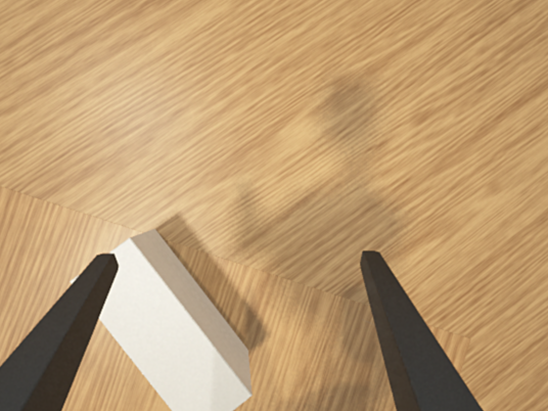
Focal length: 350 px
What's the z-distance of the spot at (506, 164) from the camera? Roughly 0.280 metres from the viewpoint.
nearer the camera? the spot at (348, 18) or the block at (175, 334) The block at (175, 334), by the look of it.
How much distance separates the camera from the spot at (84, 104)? Roughly 0.244 metres.
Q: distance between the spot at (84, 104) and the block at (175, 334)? About 0.170 metres, straight-line.
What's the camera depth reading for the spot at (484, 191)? The depth is 0.278 metres.
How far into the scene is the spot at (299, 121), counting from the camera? Around 0.261 metres.
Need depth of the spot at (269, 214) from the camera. It's roughly 0.259 metres from the lens.
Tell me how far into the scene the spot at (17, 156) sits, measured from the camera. Roughly 0.239 metres from the viewpoint.
